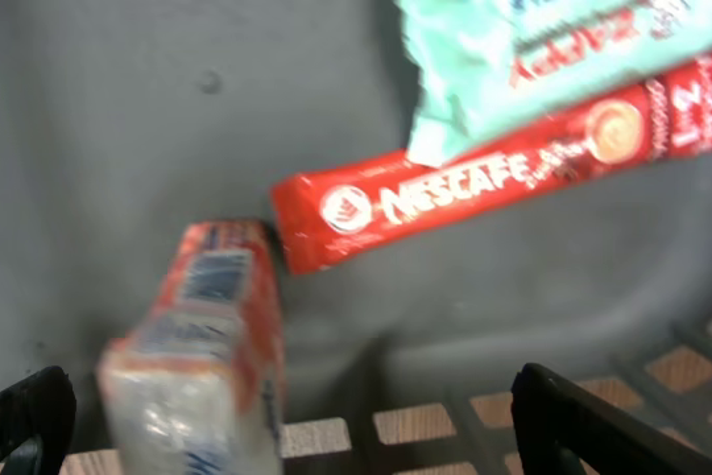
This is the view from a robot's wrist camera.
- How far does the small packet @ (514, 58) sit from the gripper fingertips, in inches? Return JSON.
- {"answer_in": 3.7}
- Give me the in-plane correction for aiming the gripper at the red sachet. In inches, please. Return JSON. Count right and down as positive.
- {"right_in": 0.8, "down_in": -0.9}
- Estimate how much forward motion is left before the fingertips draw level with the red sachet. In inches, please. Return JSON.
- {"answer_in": 2.0}
